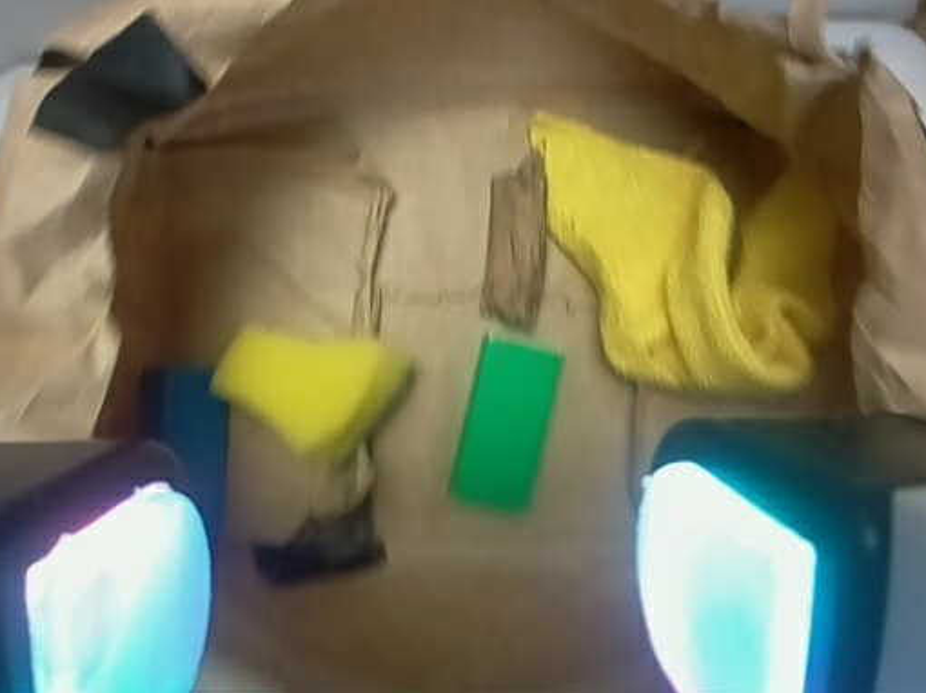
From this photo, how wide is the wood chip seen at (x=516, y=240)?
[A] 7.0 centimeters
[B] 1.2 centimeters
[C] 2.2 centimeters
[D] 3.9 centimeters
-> [C] 2.2 centimeters
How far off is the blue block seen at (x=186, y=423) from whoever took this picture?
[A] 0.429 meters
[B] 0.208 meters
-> [B] 0.208 meters
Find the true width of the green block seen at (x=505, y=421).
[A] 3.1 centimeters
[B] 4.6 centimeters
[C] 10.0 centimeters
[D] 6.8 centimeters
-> [A] 3.1 centimeters
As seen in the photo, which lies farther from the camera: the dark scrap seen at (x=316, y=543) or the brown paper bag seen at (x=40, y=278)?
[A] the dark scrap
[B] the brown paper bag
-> [A] the dark scrap
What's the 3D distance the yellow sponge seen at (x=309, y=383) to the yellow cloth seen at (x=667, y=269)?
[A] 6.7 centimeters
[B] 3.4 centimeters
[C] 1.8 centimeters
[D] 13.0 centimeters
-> [D] 13.0 centimeters
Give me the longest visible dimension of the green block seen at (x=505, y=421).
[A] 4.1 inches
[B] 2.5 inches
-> [B] 2.5 inches
